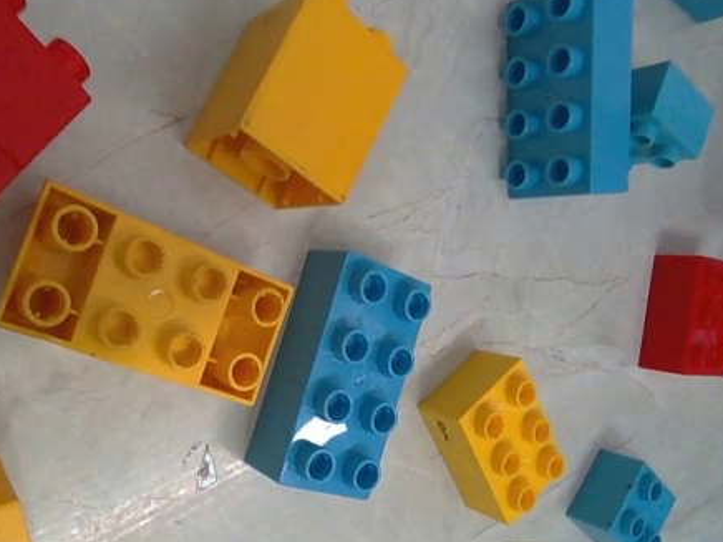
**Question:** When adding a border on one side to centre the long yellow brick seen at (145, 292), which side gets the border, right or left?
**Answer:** left

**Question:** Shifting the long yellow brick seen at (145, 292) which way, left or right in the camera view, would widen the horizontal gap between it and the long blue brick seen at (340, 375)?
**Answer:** left

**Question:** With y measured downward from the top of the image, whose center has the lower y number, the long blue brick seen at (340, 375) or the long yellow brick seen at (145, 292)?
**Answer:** the long yellow brick

